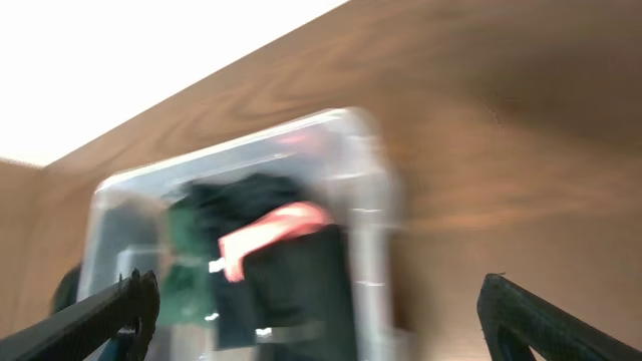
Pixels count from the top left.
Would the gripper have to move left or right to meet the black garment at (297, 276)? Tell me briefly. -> The answer is left.
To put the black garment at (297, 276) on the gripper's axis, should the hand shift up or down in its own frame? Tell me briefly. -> It's down.
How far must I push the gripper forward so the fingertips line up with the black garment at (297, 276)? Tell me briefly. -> Looks like 15.4 cm.
